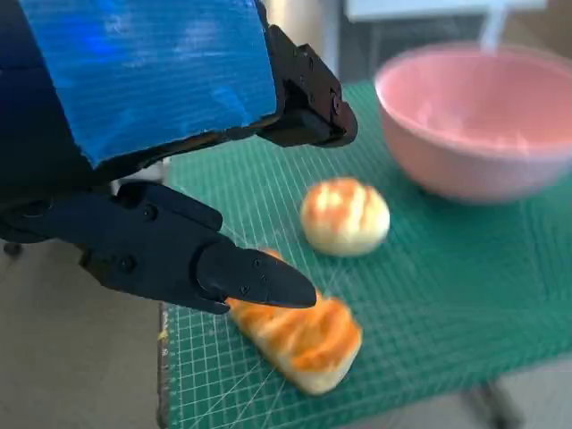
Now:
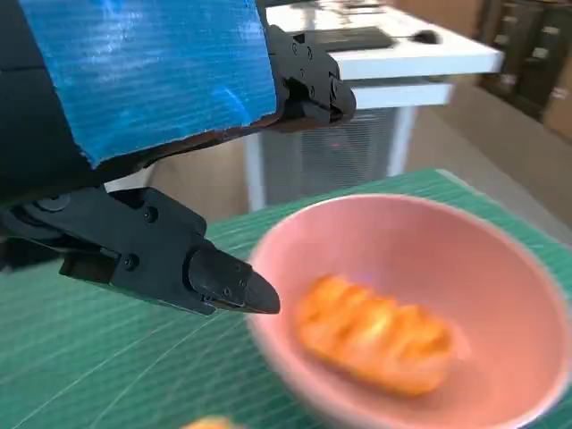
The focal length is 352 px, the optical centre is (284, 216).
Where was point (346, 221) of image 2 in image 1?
[438, 63]
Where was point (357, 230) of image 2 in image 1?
[446, 71]
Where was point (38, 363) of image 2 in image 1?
[209, 165]
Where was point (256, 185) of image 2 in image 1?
hidden
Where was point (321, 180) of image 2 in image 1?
hidden
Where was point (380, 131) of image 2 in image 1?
[458, 30]
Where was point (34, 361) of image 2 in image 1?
[206, 164]
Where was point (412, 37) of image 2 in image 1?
out of view
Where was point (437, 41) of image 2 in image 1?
out of view
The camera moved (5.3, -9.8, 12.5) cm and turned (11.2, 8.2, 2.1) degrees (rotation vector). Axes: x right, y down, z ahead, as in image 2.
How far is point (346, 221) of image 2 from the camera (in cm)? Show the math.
Match in image 1: (438, 63)
Lens distortion: small
Without the rotation = (438, 63) rotated by (-11.2, -8.2, -2.1) degrees = (370, 140)
Shift in y = 140 - 221 = -81 px
Pixels from centre = 140 - 216 = -76 px
Depth = (focal length × move down - pixels from centre × move ahead) / shift = (352 × (-9.8) - (-76) × 12.5) / (-81) = (-3449.6 - (-950)) / (-81) = -2499.6 / (-81) = 30.9 cm
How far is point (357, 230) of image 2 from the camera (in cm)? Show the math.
Match in image 1: (446, 71)
Lens distortion: small
Without the rotation = (446, 71) rotated by (-11.2, -8.2, -2.1) degrees = (377, 147)
Shift in y = 147 - 230 = -83 px
Pixels from centre = 147 - 216 = -69 px
Depth = (focal length × move down - pixels from centre × move ahead) / shift = (352 × (-9.8) - (-69) × 12.5) / (-83) = (-3449.6 - (-862.5)) / (-83) = -2587.1 / (-83) = 31.2 cm
